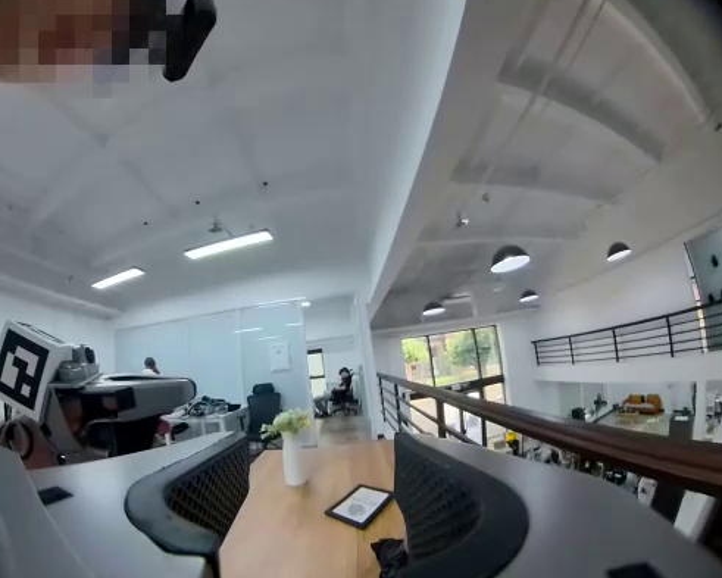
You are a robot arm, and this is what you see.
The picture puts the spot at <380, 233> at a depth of 2.38 m.
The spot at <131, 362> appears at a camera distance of 2.87 m.
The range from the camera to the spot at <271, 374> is 3.12 m.
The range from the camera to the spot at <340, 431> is 3.59 m.
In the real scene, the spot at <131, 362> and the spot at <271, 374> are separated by 3.14 m, point to point.
